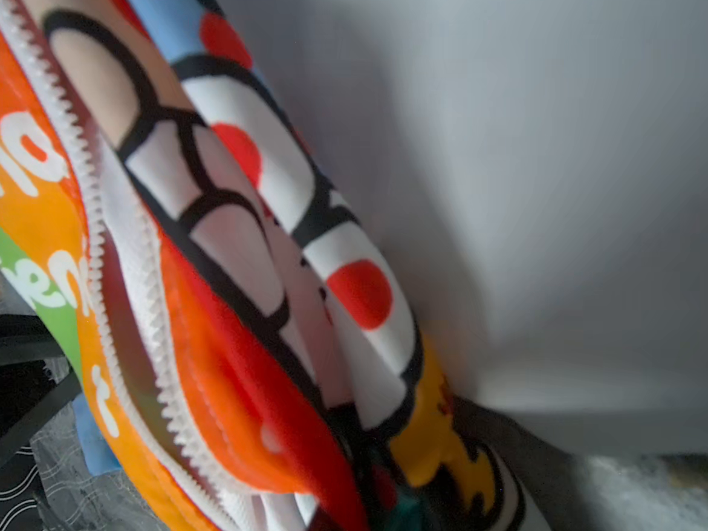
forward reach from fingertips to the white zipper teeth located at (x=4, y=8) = 5.2 centimeters
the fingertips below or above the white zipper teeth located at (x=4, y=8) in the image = below
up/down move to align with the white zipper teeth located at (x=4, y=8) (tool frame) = up by 9.4 centimeters
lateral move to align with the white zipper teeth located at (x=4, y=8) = left by 9.1 centimeters
